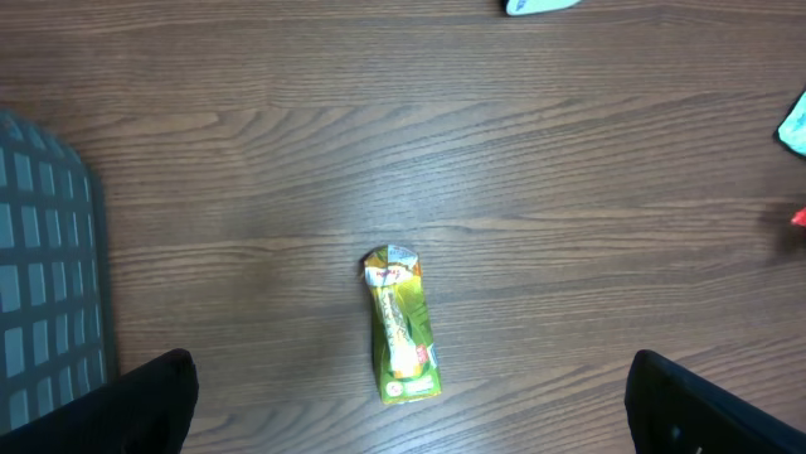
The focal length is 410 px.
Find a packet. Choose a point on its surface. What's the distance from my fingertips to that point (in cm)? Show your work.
Where the fingertips would meet: pixel (401, 373), depth ~ 9.5 cm
Packet: pixel (404, 358), depth ~ 35.7 cm
Ahead = object depth - fingertip depth = 35.7 - 9.5 = 26.2 cm
Right of the fingertips ~ 0.1 cm
Down from the fingertips ~ 8.0 cm
Distance = sqrt(ahead**2 + right**2 + down**2) = sqrt(26.2**2 + 0.1**2 + 8.0**2) = 27.4 cm
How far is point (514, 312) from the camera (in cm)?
42.1
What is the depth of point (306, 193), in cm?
39.6
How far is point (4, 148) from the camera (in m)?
0.234
